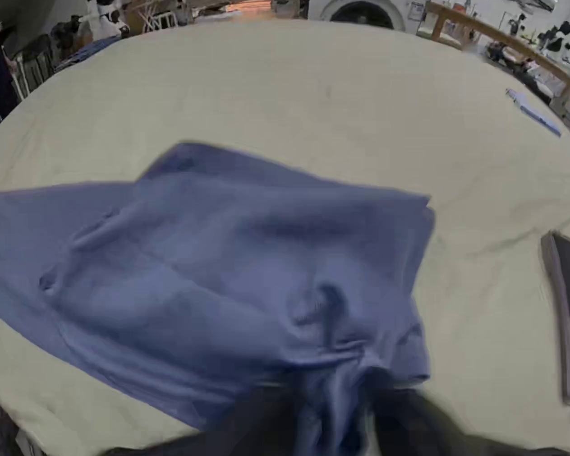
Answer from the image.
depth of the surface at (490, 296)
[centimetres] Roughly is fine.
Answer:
13 cm
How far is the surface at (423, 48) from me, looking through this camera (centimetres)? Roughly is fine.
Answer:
56 cm
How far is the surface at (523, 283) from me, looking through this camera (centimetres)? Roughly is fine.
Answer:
13 cm
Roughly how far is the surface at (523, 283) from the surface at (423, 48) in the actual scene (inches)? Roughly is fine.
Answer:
29 in
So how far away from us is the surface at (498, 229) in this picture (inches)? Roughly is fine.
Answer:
6 in
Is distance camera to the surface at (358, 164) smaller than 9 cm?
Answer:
No
